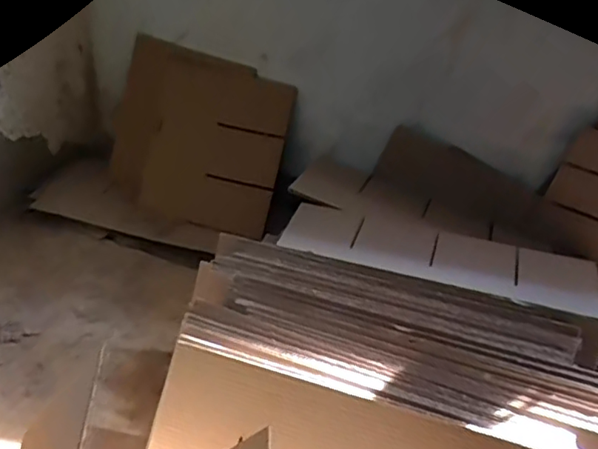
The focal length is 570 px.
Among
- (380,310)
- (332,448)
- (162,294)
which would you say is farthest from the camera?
(162,294)

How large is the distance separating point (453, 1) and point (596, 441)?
0.518m

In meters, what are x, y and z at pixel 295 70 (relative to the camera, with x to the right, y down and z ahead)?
(-0.005, -0.213, 0.791)

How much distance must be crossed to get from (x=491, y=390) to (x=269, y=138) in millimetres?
467

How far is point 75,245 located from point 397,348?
49.8 centimetres

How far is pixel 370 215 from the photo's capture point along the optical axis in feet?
2.307

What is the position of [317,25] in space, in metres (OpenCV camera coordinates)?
(0.025, -0.268, 0.768)

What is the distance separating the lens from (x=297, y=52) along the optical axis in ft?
2.539

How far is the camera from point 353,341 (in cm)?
52.1

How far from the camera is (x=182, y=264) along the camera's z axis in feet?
2.510

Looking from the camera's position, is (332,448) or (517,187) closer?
(332,448)

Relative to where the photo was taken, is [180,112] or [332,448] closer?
[332,448]

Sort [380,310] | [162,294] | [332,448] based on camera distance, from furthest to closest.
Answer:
1. [162,294]
2. [380,310]
3. [332,448]

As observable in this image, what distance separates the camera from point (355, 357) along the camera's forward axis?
50.7 cm

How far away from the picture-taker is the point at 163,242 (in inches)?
31.48

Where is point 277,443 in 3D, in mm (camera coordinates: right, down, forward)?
(-18, 184, 479)

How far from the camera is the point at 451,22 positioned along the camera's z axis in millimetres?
722

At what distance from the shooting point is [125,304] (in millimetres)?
710

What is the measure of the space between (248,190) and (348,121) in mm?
174

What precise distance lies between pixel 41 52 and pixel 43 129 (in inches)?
4.43

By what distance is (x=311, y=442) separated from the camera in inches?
18.68

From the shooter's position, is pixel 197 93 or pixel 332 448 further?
pixel 197 93

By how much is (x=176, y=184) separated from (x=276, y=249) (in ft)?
0.957
